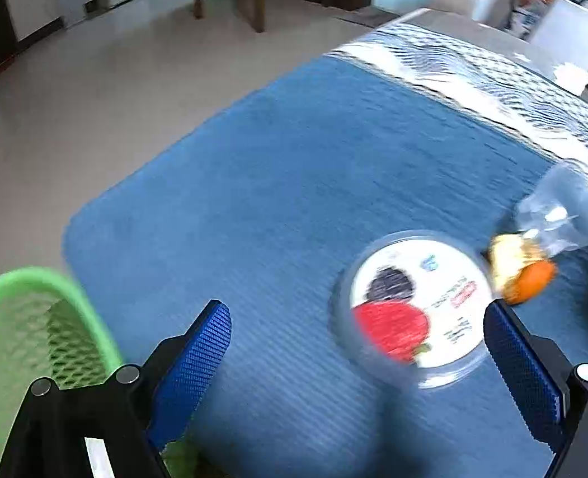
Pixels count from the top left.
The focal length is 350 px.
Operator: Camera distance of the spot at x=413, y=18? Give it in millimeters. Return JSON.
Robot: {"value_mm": 452}
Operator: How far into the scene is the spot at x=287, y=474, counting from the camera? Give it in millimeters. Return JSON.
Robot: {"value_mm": 145}
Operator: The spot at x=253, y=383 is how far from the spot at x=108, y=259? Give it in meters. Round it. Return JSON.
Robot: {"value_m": 0.13}
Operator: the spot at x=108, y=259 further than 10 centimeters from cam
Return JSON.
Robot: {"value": true}
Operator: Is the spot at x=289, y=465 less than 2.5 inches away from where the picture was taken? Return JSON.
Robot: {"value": false}
